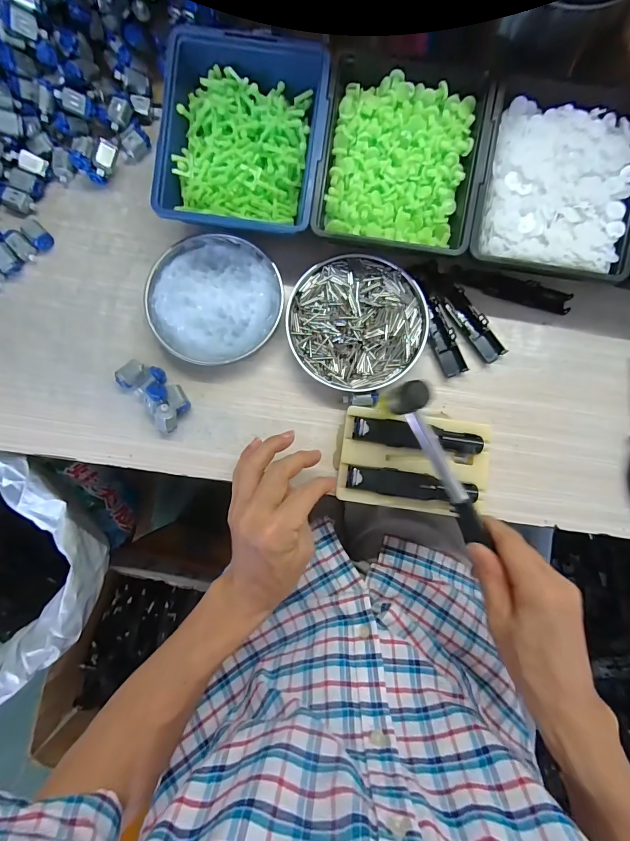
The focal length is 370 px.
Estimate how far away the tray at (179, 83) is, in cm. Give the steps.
Endpoints: (253, 35), (229, 230)
Actual span ≈ 18.7 cm
Span in pixels = √((253 - 229)² + (230 - 35)²) = 196 px
Distance = focal length · actual span / span in pixels = 370 · 18.7 / 196 = 35.3 cm
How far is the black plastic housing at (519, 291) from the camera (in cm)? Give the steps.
Endpoints: (452, 275), (570, 307)
Actual span ≈ 12.4 cm
Span in pixels = √((570 - 452)² + (307 - 275)²) = 122 px
Distance = focal length · actual span / span in pixels = 370 · 12.4 / 122 = 37.6 cm
